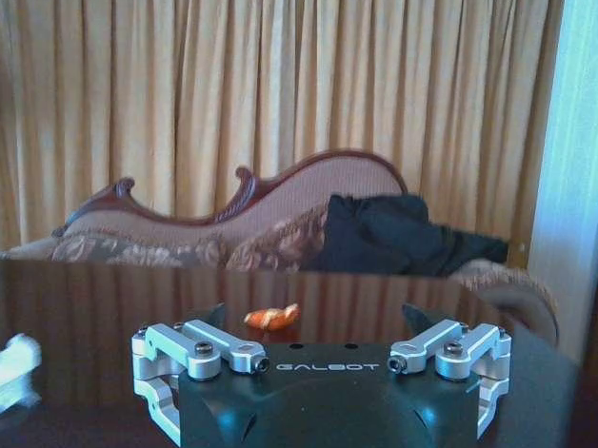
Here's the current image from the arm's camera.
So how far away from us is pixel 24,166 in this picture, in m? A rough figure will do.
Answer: Roughly 2.16 m.
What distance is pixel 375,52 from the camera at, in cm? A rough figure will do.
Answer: Looks like 221 cm.
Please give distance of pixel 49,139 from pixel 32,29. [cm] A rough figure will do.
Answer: It comes to 61 cm.
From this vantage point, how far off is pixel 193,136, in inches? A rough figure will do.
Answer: Roughly 88 in.
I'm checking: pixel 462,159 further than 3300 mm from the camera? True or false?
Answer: False.
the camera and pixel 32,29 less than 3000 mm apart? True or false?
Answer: True.
